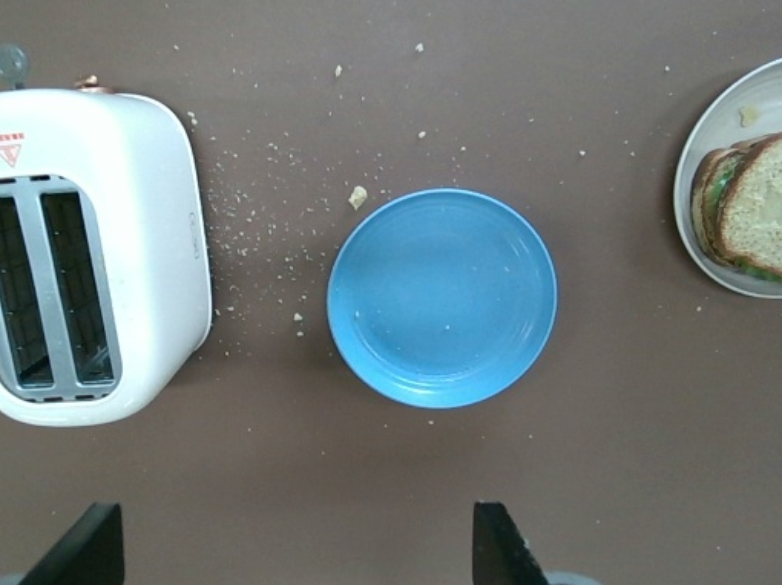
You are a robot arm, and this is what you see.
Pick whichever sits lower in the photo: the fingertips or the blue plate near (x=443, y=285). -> The fingertips.
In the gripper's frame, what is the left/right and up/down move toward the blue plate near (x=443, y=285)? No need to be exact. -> 0.10 m right / 0.04 m up.
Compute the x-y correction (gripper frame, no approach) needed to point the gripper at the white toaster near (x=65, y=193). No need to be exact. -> 0.16 m left / 0.11 m up.
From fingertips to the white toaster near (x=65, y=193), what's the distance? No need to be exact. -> Approx. 0.30 m.
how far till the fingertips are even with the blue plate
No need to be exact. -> Approx. 0.37 m.
